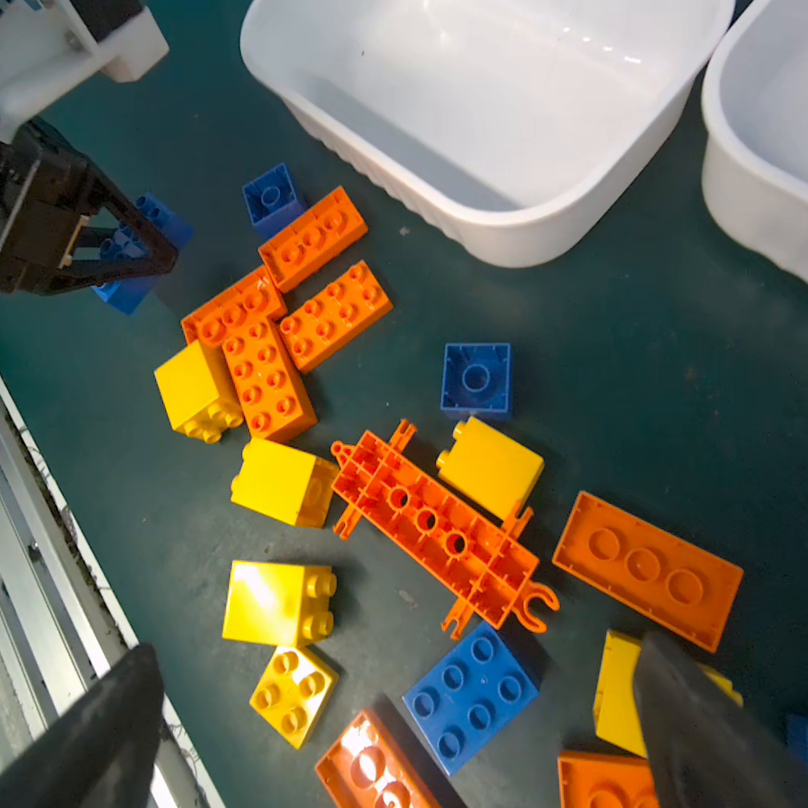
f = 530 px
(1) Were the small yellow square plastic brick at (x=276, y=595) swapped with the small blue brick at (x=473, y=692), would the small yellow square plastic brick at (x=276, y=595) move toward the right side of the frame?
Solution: yes
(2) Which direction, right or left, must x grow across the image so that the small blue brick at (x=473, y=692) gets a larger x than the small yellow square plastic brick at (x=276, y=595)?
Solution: right
